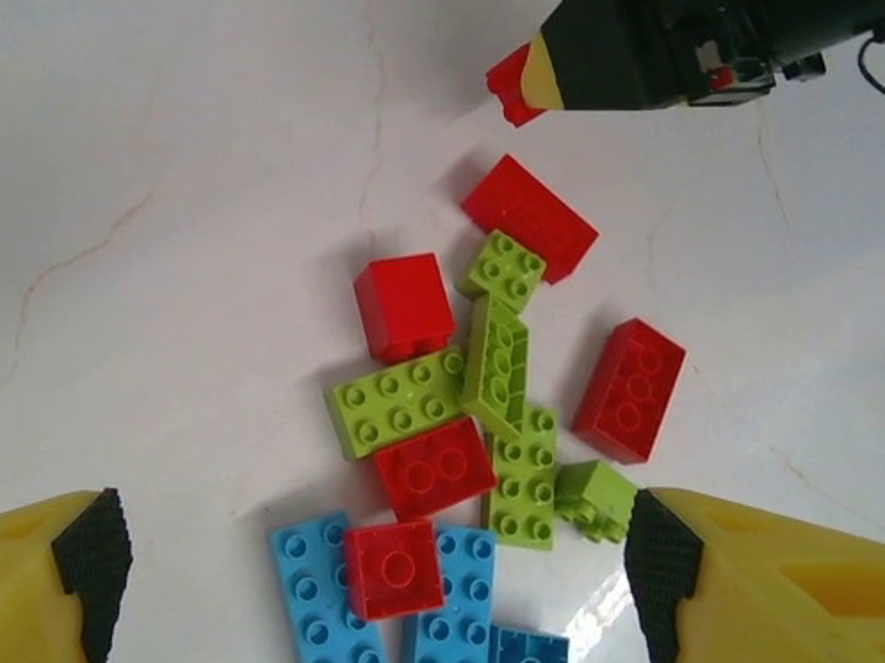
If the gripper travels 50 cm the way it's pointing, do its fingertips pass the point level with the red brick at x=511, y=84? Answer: yes
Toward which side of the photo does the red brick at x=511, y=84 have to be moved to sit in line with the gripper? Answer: left
